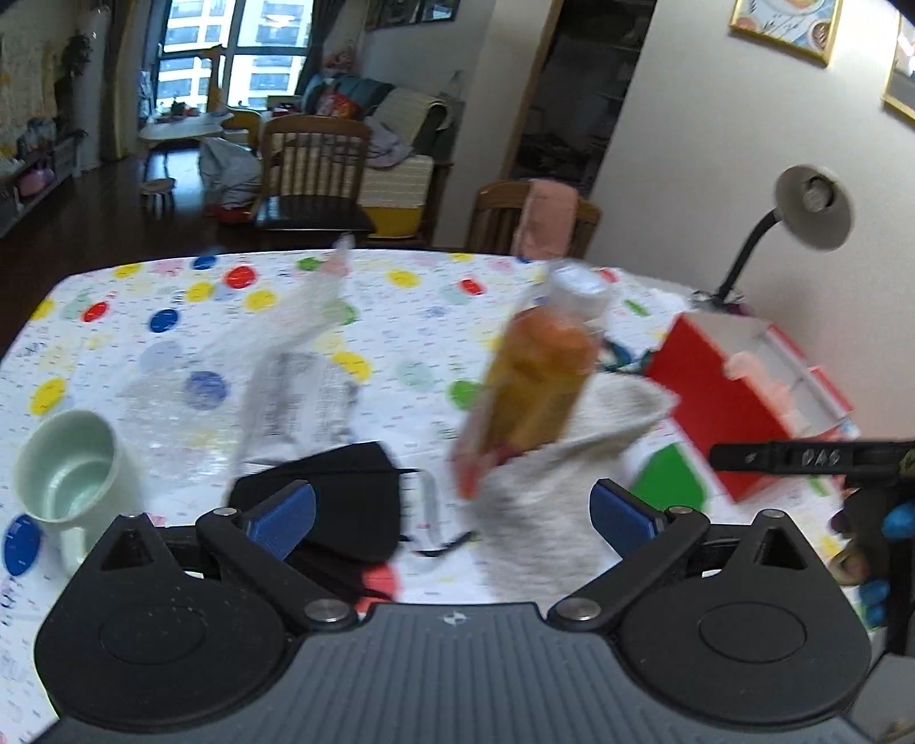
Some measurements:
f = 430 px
To pick up the orange bottle, how wide is it across?
[A] 0.056 meters
[B] 0.121 meters
[C] 0.082 meters
Answer: A
Using depth, how far is the black face mask near <357, 533> from the orange bottle near <541, 368>?
[A] 0.234 meters
[B] 0.152 meters
Answer: B
Depth reading at the fluffy cloth near <544, 230>?
[A] 1.140 meters
[B] 0.554 meters
[C] 0.270 meters
Answer: A
